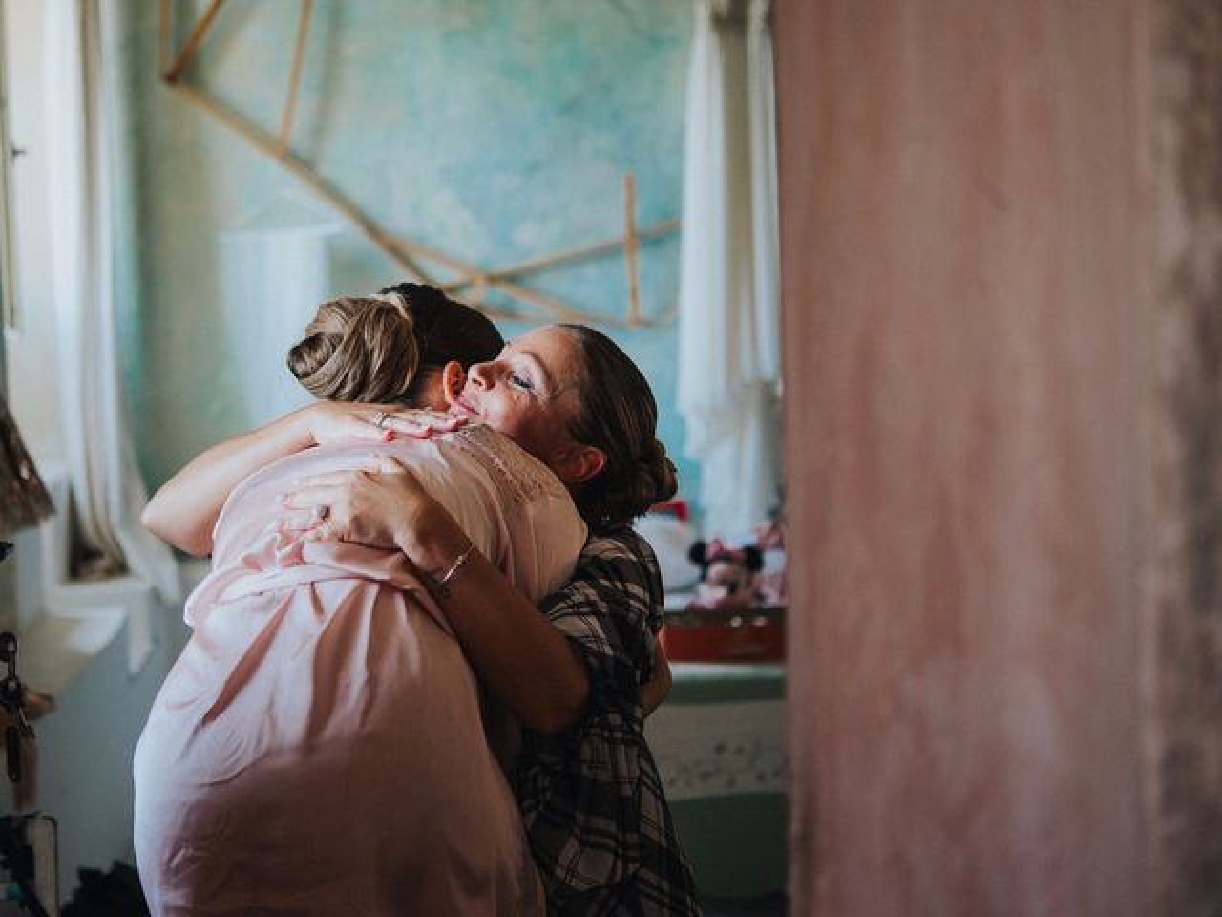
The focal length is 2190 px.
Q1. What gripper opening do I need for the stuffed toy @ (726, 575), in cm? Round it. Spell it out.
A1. Ten centimetres.

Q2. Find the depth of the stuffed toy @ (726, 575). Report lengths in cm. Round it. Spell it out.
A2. Three hundred forty-six centimetres.

